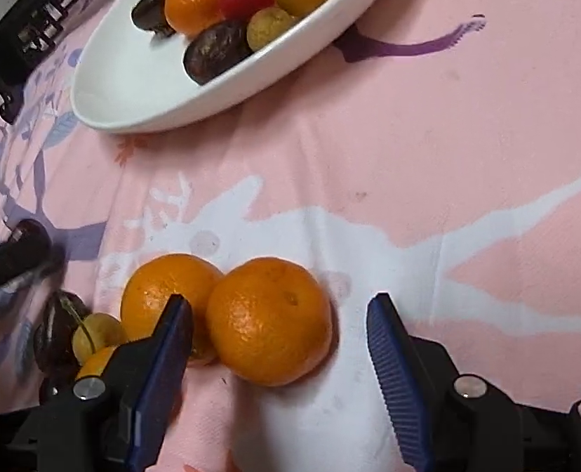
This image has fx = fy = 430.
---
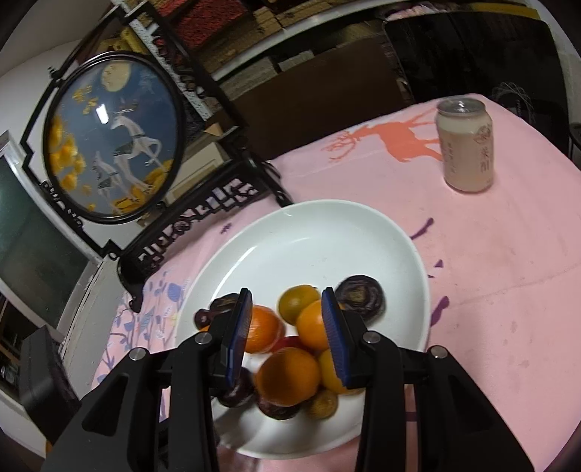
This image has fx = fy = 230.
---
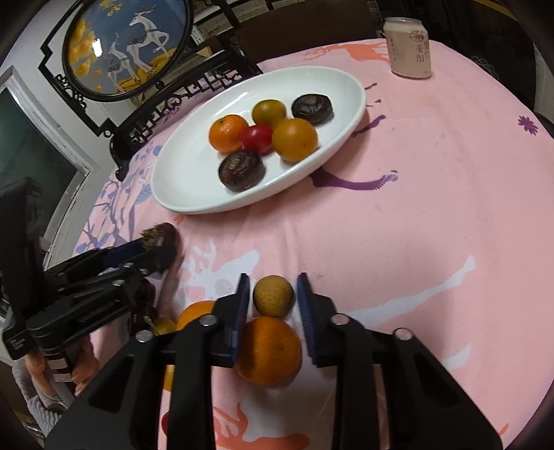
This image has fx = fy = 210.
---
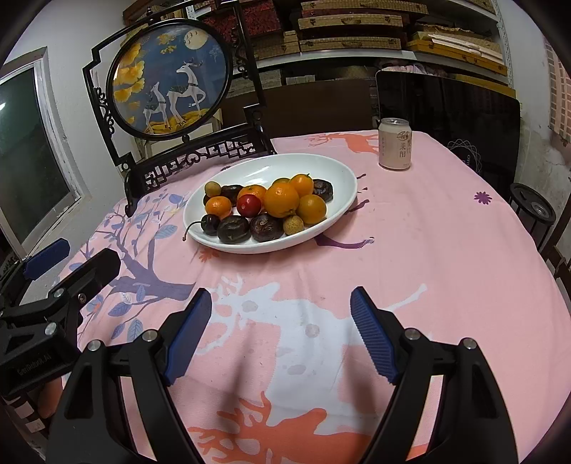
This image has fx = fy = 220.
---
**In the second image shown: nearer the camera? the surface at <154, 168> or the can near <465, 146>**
The can near <465, 146>

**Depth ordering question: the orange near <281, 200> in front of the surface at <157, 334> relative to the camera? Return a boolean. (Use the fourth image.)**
False

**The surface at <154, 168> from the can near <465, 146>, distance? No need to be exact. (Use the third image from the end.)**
0.42 m

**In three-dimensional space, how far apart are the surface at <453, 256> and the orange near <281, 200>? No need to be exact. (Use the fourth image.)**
0.21 m

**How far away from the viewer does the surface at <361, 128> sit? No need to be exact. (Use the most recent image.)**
1.00 m

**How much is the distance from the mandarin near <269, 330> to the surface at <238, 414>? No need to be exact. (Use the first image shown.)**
0.05 m

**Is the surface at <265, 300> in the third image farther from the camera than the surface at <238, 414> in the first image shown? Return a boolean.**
False

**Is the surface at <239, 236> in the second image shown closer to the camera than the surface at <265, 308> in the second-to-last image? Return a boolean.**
False

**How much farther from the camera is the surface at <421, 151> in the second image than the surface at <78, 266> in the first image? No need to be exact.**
0.05 m

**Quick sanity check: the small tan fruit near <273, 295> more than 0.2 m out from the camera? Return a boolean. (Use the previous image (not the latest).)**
False

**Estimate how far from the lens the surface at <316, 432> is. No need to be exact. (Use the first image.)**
0.12 m

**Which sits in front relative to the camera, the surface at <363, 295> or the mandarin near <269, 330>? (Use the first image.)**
The mandarin near <269, 330>

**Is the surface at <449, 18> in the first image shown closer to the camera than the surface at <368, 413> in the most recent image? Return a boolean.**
False

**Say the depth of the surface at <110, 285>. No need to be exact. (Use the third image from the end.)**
0.98 m

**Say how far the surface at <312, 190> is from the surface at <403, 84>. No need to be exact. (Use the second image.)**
0.78 m

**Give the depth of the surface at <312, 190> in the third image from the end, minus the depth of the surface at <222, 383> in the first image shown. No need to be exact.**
0.19 m

